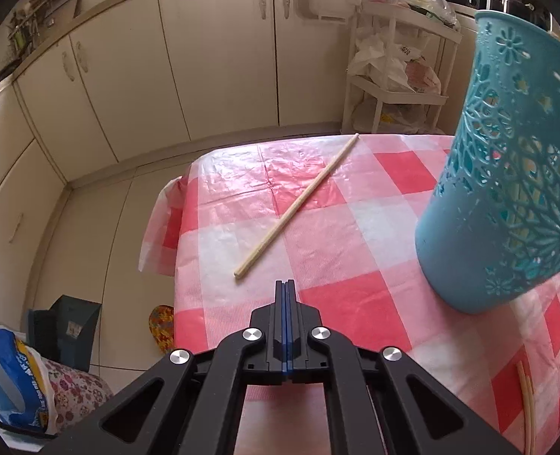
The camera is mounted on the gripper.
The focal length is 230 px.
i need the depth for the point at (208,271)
13.6 centimeters.
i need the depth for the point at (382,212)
16.3 centimeters.
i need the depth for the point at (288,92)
77.2 centimeters.
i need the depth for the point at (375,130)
67.1 centimeters.
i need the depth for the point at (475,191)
7.4 centimeters.
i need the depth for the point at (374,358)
7.0 centimeters.
